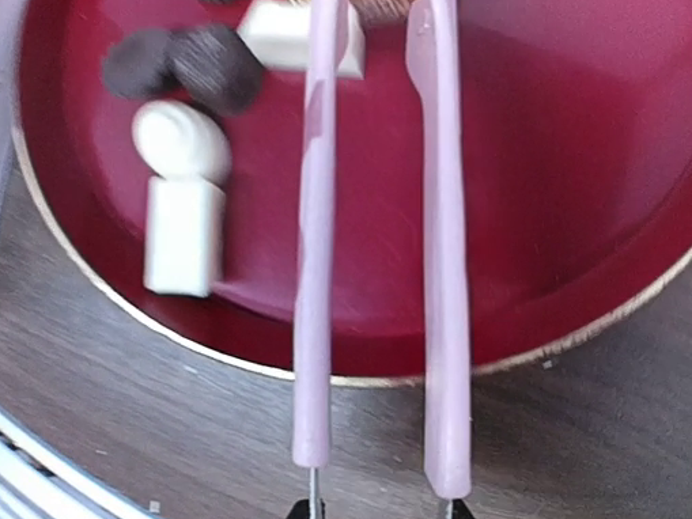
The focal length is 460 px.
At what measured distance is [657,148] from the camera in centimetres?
12.8

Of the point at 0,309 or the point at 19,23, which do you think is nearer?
the point at 19,23

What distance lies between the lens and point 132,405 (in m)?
0.167

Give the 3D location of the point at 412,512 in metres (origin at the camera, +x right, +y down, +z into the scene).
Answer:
(0.023, 0.090, 0.146)

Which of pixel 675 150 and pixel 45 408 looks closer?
pixel 675 150

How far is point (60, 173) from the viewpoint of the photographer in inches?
6.14

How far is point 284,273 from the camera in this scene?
15.1cm

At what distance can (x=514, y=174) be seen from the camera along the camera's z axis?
0.453 feet

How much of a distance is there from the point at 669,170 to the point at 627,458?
0.334ft

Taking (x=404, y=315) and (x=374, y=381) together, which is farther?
(x=404, y=315)

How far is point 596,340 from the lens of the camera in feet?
0.442

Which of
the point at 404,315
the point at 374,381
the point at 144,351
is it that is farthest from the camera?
the point at 144,351

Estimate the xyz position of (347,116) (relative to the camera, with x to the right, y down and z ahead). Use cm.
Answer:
(0.0, -4.8, 14.9)

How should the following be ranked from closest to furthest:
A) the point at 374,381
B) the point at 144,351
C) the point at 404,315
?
1. the point at 374,381
2. the point at 404,315
3. the point at 144,351

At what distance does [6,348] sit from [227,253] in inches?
5.44

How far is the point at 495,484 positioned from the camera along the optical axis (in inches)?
5.52

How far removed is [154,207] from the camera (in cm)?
14.3

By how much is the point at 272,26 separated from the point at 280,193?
5.5cm

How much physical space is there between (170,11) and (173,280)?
0.112m

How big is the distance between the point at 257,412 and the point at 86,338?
8.2cm

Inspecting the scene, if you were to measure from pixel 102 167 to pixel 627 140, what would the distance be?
0.195 metres

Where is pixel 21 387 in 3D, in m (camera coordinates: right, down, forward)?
(-0.159, 0.061, 0.181)

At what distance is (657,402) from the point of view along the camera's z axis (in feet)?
0.425
